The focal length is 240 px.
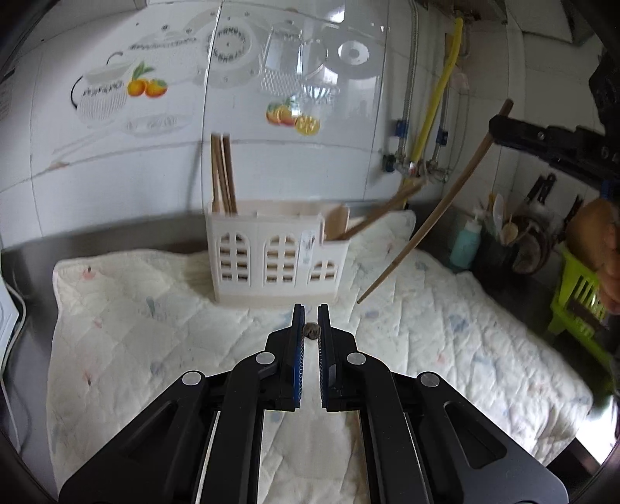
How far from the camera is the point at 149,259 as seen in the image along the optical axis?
12.08 inches

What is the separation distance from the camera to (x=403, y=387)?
0.068 metres

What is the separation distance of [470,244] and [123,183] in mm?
727

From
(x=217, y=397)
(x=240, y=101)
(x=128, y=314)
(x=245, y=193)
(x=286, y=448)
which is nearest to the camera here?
(x=217, y=397)

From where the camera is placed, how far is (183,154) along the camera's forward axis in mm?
299

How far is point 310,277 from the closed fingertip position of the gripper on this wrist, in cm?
20.3

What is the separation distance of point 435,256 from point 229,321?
0.523 meters

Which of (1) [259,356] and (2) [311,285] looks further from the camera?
(2) [311,285]

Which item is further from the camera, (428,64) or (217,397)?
(428,64)

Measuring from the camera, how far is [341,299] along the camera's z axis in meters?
0.380

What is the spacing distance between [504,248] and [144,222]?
72.5 cm

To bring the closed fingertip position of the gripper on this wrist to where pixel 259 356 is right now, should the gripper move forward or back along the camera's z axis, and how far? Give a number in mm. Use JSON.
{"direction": "back", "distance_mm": 51}

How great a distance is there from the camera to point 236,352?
0.855 ft

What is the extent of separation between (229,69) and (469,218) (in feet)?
2.164

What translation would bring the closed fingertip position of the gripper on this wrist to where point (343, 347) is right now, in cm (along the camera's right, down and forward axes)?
(1.2, 0.2, -4.4)

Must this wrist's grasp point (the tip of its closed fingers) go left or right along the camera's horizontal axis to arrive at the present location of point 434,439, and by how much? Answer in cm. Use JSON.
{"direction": "right", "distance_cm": 3.3}

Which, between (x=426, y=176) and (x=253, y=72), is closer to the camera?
(x=253, y=72)

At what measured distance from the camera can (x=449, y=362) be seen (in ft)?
0.880

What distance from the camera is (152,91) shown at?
22.5cm

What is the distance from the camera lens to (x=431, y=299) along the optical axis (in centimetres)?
39.7

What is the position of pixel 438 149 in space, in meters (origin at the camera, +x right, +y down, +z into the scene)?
(0.310, -0.251, 0.493)

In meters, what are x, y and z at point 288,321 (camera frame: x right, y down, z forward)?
(-0.033, 0.098, 0.321)

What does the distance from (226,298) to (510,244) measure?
0.654m

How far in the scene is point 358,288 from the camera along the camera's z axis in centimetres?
41.1

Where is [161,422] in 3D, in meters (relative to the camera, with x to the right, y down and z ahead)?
(-0.044, 0.050, 0.046)

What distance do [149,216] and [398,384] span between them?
0.387 m

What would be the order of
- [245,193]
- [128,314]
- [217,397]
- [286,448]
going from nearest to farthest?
[217,397], [286,448], [128,314], [245,193]
